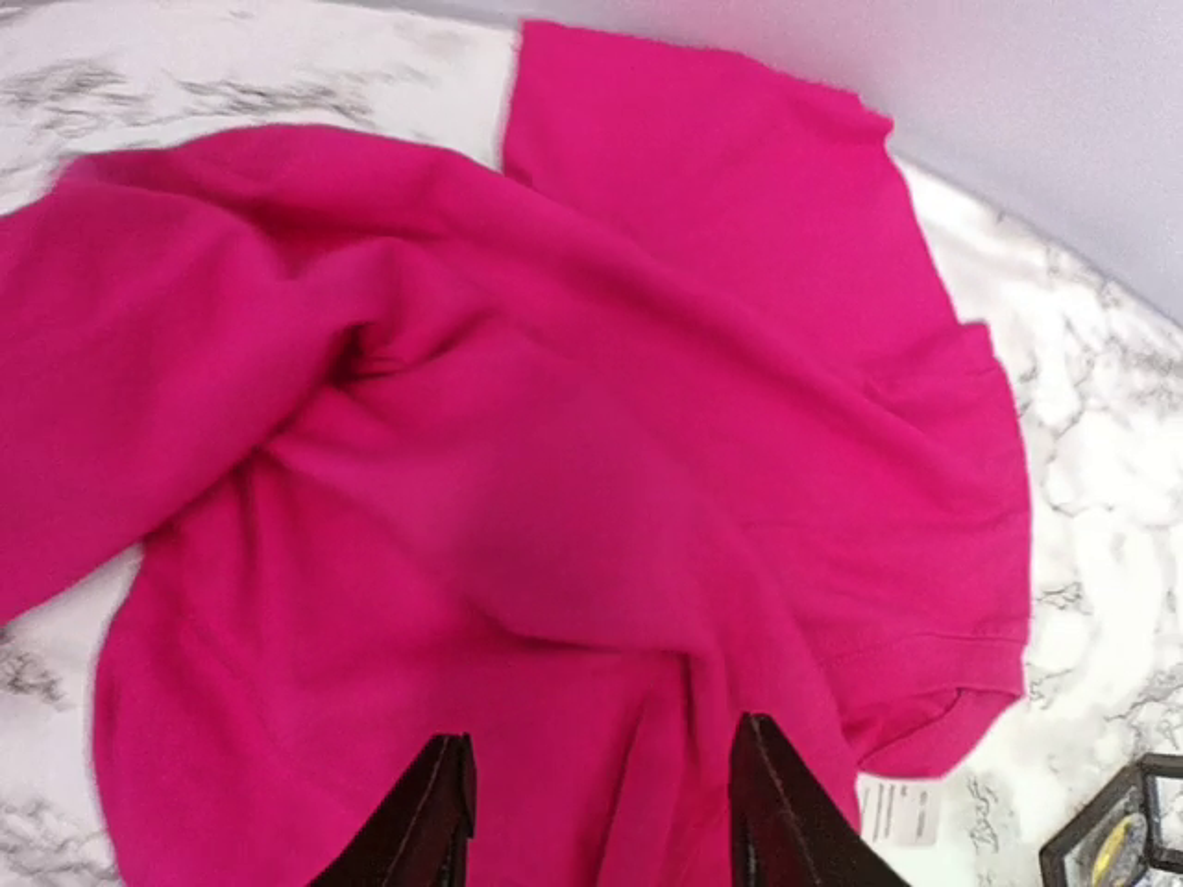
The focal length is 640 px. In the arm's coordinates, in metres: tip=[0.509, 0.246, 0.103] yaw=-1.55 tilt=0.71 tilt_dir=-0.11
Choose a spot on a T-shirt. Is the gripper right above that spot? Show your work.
T-shirt: pixel (588, 453)
Spot straight below the gripper: (548, 691)
Offset right in the image: about 0.011 m
Offset up in the image: about 0.071 m
Image right, in the arm's axes = (cos(yaw), sin(yaw)) = (cos(-1.55), sin(-1.55)) = (0.021, -1.000)
Image up, in the arm's axes = (-sin(yaw), cos(yaw)) = (1.000, 0.021)
Move = offset right * image right + offset up * image up = 0.011 * (0.021, -1.000) + 0.071 * (1.000, 0.021) = (0.071, -0.010) m
Target = tip + move = (0.509, 0.246) + (0.071, -0.010) = (0.580, 0.236) m
Length of the move = sqrt(0.071^2 + (-0.010)^2) = 0.072 m
Lined up (within 0.02 m)? 0.072 >= 0.02, so no
